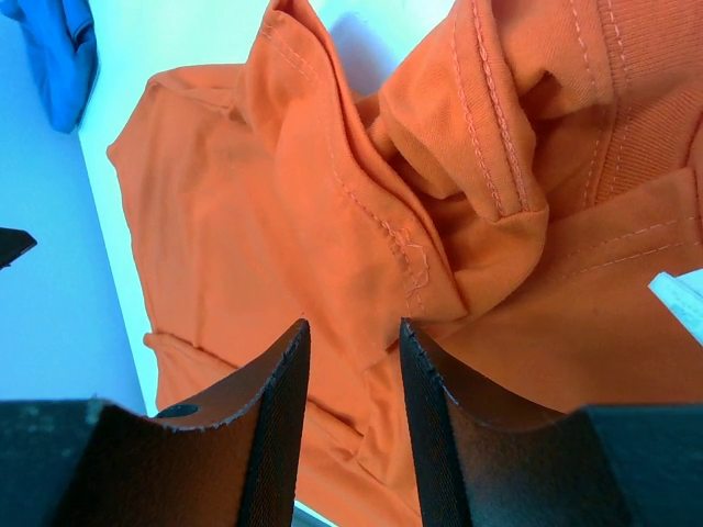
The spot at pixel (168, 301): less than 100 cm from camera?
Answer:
yes
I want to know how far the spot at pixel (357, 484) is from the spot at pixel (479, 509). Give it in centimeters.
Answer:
18.5 cm
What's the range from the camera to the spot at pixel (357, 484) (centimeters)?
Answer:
22.9 cm
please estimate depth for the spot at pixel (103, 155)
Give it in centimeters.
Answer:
55.9 cm
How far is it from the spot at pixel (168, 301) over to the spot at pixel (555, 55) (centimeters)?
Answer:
43.8 cm
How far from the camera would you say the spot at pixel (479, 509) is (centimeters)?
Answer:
6.3 cm
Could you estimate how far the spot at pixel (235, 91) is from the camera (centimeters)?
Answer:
22.6 cm
